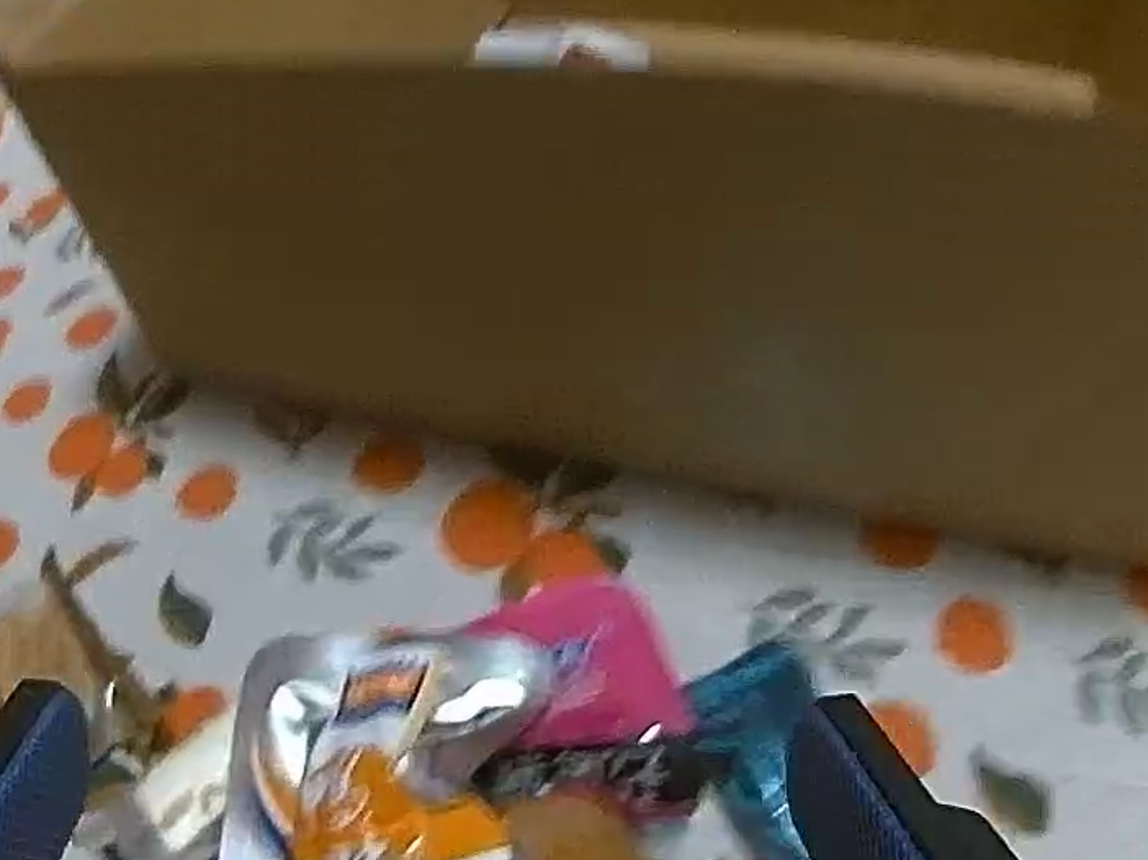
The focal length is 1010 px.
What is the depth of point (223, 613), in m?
0.25
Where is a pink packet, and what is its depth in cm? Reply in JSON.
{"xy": [614, 679], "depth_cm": 18.3}
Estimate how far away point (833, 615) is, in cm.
21.4
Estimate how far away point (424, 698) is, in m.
0.18
